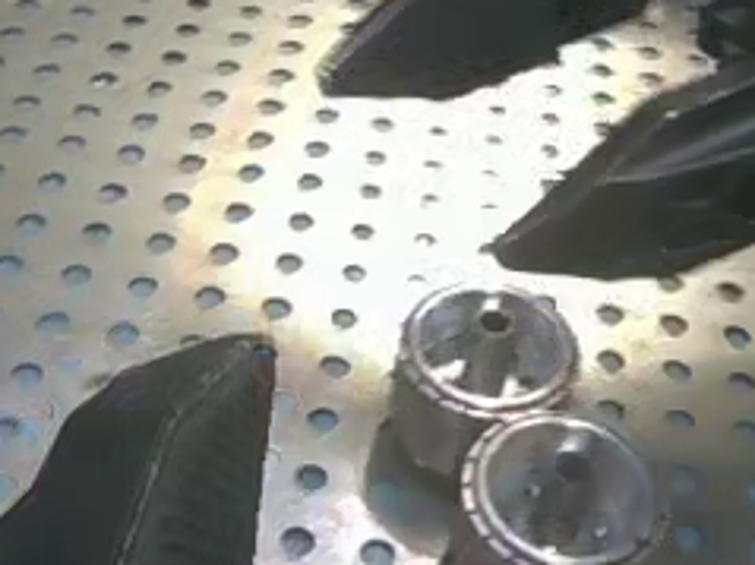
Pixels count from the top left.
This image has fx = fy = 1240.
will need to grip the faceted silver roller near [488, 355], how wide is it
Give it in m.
~0.041 meters.
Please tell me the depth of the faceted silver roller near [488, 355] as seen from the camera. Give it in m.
~0.245 meters.
